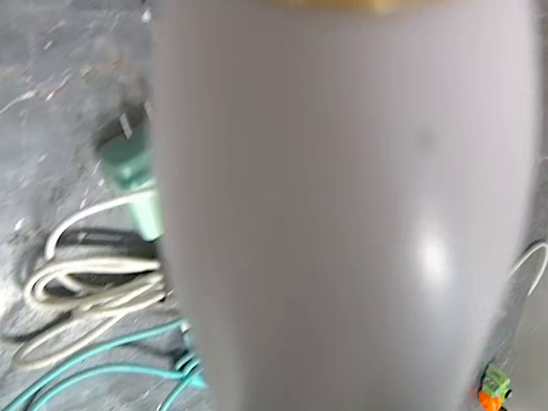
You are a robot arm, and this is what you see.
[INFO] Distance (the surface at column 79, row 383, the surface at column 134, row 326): 3.6 centimeters
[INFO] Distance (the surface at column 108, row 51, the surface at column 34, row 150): 5.2 centimeters
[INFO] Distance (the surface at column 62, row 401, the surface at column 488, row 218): 30.0 centimeters
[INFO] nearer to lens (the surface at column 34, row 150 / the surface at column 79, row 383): the surface at column 34, row 150
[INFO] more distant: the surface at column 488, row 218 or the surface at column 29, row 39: the surface at column 29, row 39
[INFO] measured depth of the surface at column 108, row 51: 25.8 centimeters
